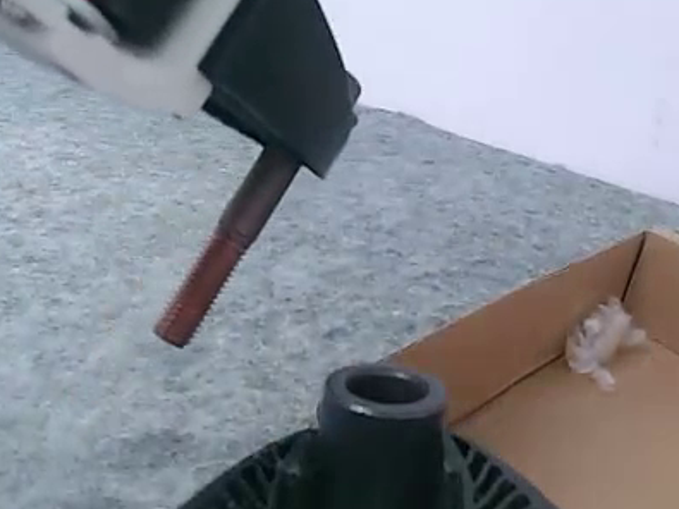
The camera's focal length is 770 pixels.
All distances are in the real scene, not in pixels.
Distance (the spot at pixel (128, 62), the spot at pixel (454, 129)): 40.1 centimetres
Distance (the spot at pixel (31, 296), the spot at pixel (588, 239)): 24.4 centimetres
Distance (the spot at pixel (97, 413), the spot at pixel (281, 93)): 13.6 centimetres
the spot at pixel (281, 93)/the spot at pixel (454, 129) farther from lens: the spot at pixel (454, 129)
